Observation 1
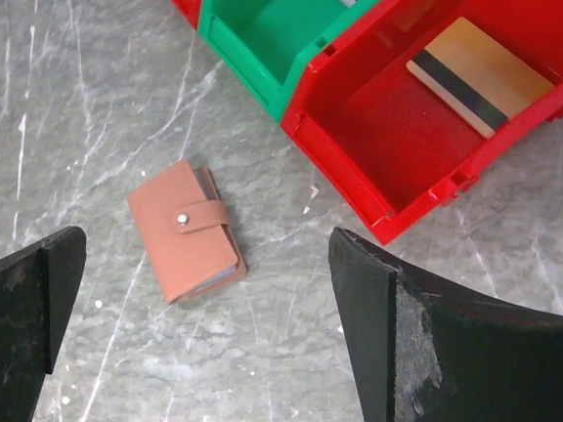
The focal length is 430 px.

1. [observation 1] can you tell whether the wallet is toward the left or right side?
Left.
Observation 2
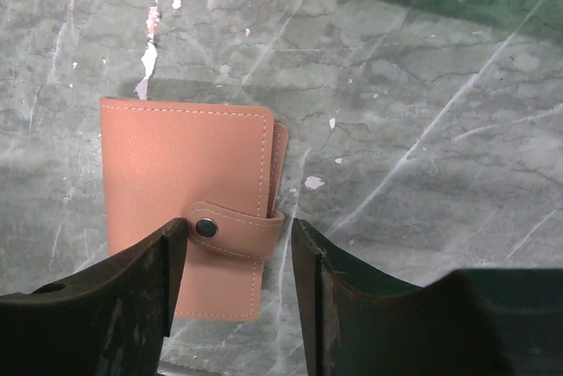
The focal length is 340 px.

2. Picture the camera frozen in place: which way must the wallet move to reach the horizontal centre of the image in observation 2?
Right.
